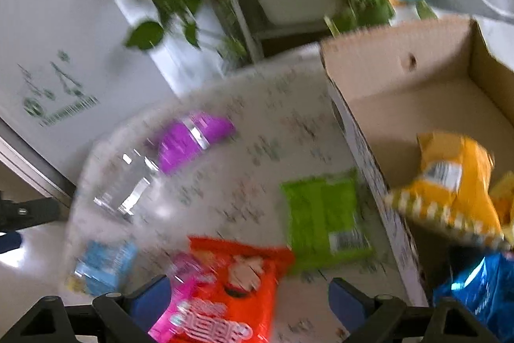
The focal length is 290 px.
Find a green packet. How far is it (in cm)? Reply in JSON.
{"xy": [326, 235], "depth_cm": 21.8}
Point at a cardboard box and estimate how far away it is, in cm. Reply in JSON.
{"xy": [406, 80], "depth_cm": 25.5}
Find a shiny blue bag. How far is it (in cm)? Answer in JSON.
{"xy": [493, 288], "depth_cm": 10.9}
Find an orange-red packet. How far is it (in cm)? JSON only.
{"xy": [226, 318], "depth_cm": 19.2}
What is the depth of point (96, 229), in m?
0.33
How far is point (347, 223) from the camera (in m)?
0.22
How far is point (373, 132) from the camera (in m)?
0.25
